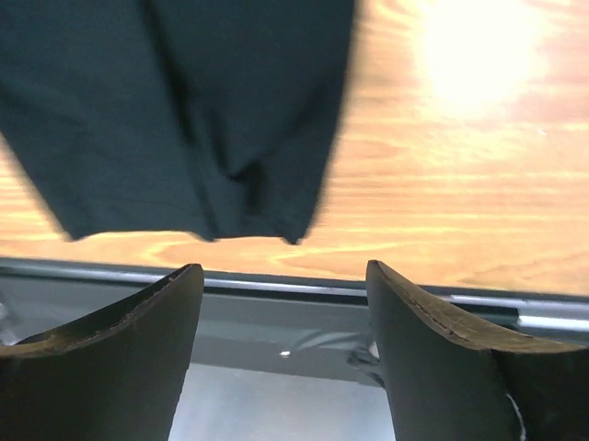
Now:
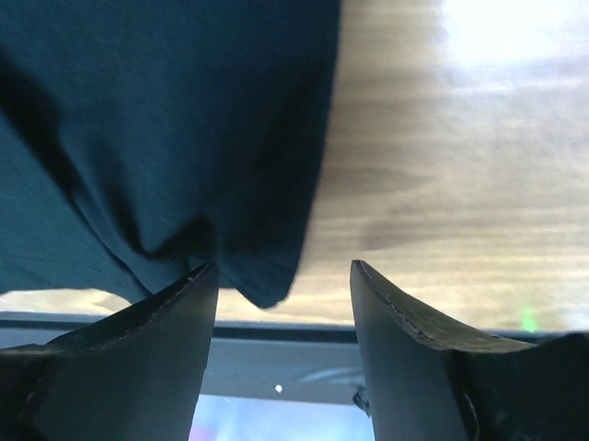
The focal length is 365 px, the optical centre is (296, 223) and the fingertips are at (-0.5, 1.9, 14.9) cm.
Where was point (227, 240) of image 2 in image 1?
[271, 187]
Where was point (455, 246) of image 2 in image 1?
[420, 204]
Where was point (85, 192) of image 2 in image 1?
[196, 140]
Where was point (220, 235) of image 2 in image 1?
[266, 183]
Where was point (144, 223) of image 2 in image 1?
[232, 156]
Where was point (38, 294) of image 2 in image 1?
[120, 238]
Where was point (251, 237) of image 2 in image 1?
[284, 185]
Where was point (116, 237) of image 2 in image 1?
[211, 167]
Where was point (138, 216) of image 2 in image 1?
[228, 153]
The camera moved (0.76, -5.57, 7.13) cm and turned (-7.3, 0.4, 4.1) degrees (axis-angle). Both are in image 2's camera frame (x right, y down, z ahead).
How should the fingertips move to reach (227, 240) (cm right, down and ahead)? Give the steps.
In image 1: (271, 187)
Lens distortion: small
With the camera's turn undone = (271, 187) rotated by (7.3, -0.4, -4.1) degrees = (264, 141)
Parallax in y = 141 − 240 = -99 px
Pixels from centre = 141 − 223 = -82 px
Depth = (focal length × move down − pixels from centre × move ahead) ÷ parallax = (365 × (-5.57) − (-82) × 7.13) ÷ (-99) = (-2033.05 − (-584.66)) ÷ (-99) = -1448.39 ÷ (-99) = 14.6 cm
Right of the camera = (x − centre x) × depth ÷ focal length = (227 − 296) × 14.6 ÷ 365 = -2.8 cm
Down from the camera = (y − centre y) × depth ÷ focal length = (240 − 223) × 14.6 ÷ 365 = 0.7 cm
From the fingertips = (right, down, depth) − fingertips = (-2.8, 0.7, 14.6) − (-0.5, 1.9, 14.9) = (-2.3, -1.2, -0.3) cm
If I closed now, would that point be between the fingertips? maybe
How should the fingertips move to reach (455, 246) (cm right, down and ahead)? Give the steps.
In image 1: (420, 204)
Lens distortion: small
With the camera's turn undone = (420, 204) rotated by (7.3, -0.4, -4.1) degrees = (416, 148)
Parallax in y = 148 − 246 = -98 px
Pixels from centre = 148 − 223 = -75 px
Depth = (focal length × move down − pixels from centre × move ahead) ÷ parallax = (365 × (-5.57) − (-75) × 7.13) ÷ (-98) = (-2033.05 − (-534.75)) ÷ (-98) = -1498.3 ÷ (-98) = 15.3 cm
Right of the camera = (x − centre x) × depth ÷ focal length = (455 − 296) × 15.3 ÷ 365 = 6.7 cm
Down from the camera = (y − centre y) × depth ÷ focal length = (246 − 223) × 15.3 ÷ 365 = 1.0 cm
From the fingertips = (right, down, depth) − fingertips = (6.7, 1.0, 15.3) − (-0.5, 1.9, 14.9) = (7.2, -0.9, 0.4) cm
If I closed now, would that point be between the fingertips? no
